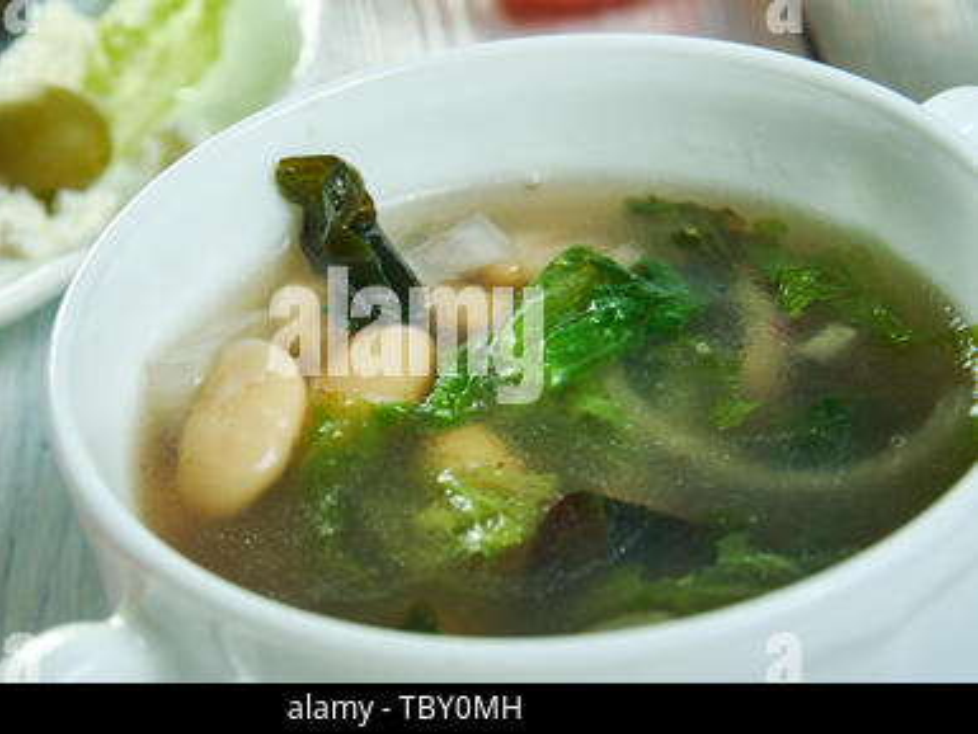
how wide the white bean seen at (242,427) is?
0.5 inches.
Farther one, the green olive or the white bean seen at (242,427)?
The green olive.
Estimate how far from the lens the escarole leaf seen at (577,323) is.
10.4 inches.
